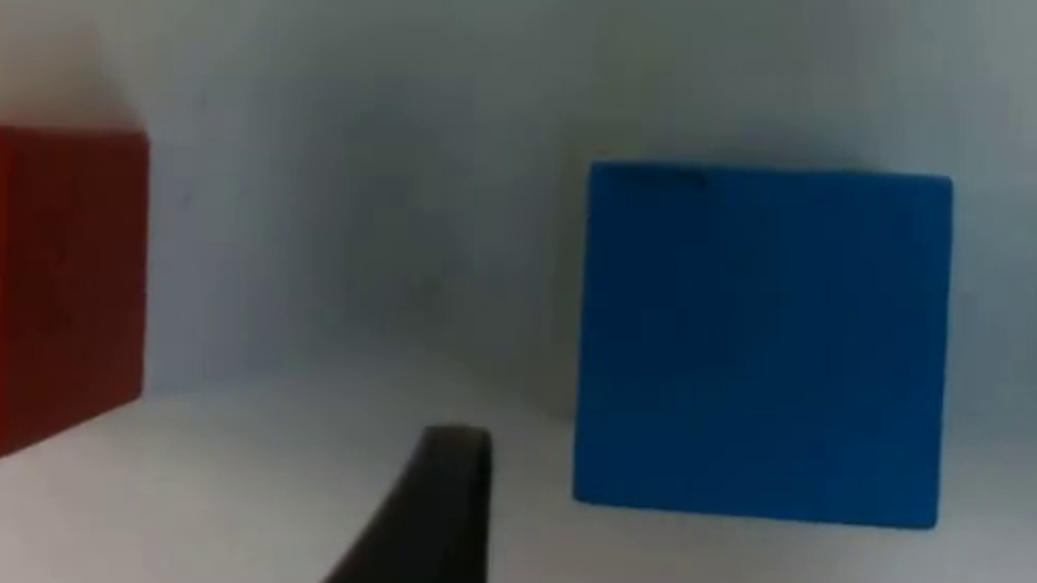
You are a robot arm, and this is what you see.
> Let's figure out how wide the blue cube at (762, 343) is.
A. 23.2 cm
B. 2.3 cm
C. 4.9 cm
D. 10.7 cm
C
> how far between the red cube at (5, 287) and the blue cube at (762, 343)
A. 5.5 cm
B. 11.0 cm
B
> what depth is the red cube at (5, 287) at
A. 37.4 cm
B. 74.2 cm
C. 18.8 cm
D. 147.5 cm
C
